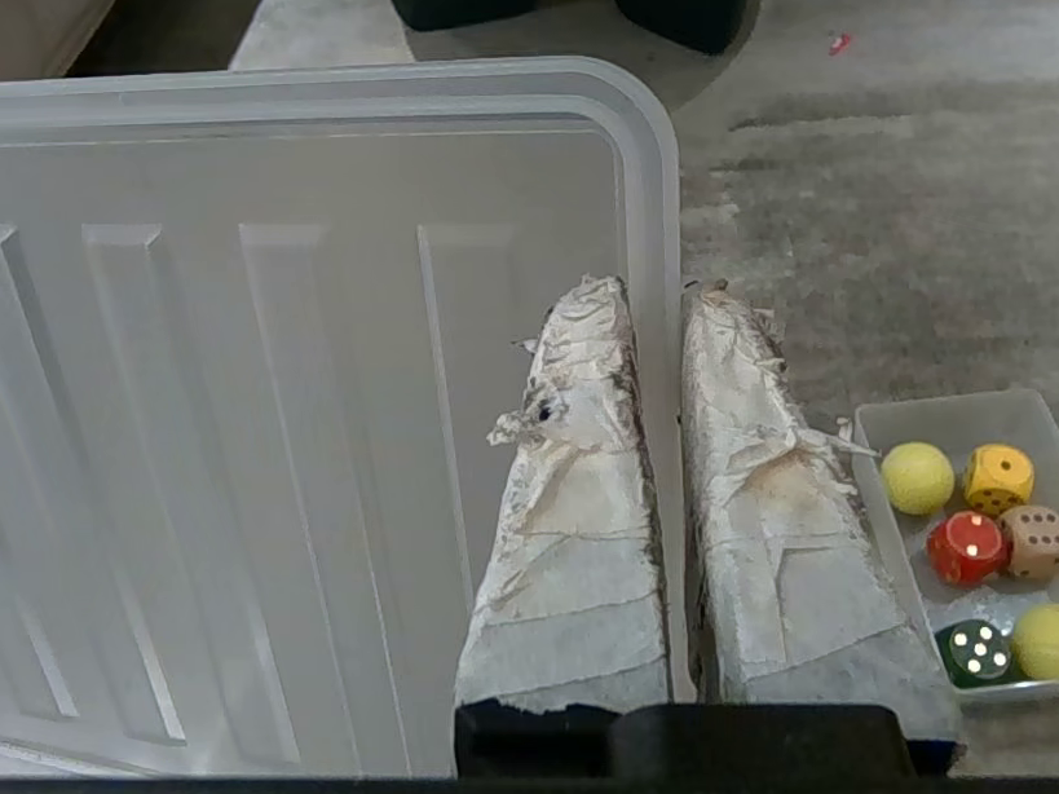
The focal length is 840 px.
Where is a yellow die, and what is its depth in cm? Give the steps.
Position in the image: (1000, 477)
Opposite edges: (990, 515), (1007, 446)
Apparent span = √((1007 - 990)² + (515 - 446)²) = 71 px
Actual span ≈ 6.5 cm
Distance from the camera = focal length × actual span / apparent span = 840 × 6.5 / 71 = 76.9 cm
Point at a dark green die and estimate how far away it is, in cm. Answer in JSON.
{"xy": [976, 651], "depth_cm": 66.7}
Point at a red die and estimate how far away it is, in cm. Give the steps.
Position in the image: (965, 545)
Opposite edges: (934, 567), (1001, 529)
Apparent span = √((1001 - 934)² + (567 - 529)²) = 77 px
Actual span ≈ 6.6 cm
Distance from the camera = focal length × actual span / apparent span = 840 × 6.6 / 77 = 72.0 cm
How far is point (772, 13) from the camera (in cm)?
139.9
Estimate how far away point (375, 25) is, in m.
1.456
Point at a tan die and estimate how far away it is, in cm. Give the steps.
Position in the image: (1033, 541)
Opposite edges: (1032, 505), (1043, 578)
Apparent span = √((1043 - 1032)² + (578 - 505)²) = 74 px
Actual span ≈ 6.3 cm
Distance from the camera = focal length × actual span / apparent span = 840 × 6.3 / 74 = 71.5 cm
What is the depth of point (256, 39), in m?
1.455
